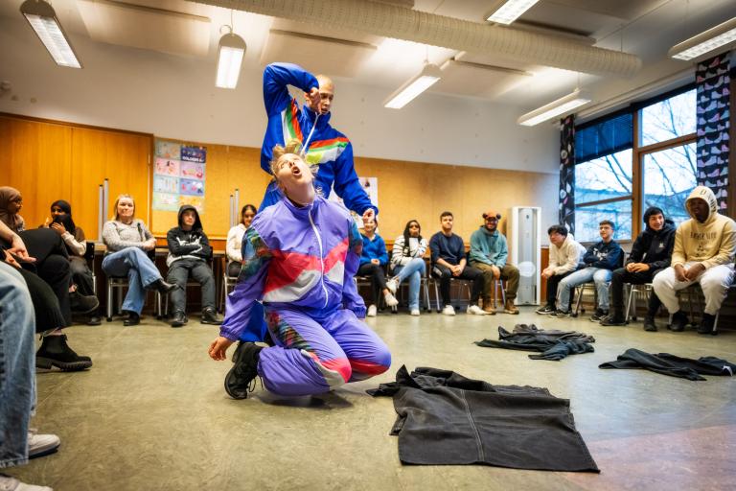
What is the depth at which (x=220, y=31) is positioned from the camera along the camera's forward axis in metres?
5.75

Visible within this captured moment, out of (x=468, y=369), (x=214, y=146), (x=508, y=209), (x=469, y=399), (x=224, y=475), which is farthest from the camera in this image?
(x=508, y=209)

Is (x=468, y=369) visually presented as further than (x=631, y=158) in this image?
No

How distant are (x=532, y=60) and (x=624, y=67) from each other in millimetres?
1274

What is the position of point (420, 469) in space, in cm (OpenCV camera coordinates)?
(14, 60, 127)

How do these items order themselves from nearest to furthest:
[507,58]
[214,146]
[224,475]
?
[224,475], [507,58], [214,146]

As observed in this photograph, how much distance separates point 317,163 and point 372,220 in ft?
1.49

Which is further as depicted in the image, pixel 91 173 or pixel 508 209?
pixel 508 209

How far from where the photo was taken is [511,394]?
1.77 meters

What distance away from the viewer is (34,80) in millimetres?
5699

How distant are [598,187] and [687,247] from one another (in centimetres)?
320

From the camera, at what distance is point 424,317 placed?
544 cm

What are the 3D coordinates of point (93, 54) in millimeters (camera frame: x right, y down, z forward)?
(-3465, -2413, 5996)

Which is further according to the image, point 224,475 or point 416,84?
point 416,84

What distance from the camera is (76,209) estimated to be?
5.82 meters

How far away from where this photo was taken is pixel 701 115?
5.87m

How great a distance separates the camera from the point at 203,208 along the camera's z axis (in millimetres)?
6484

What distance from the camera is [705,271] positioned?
4.43m

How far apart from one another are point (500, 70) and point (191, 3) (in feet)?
13.4

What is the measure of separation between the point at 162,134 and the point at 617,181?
6712 mm

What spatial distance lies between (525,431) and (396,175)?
20.5 feet

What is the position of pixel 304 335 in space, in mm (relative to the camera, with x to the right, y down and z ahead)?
(-252, 354, 1878)

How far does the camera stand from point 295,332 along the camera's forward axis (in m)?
1.89
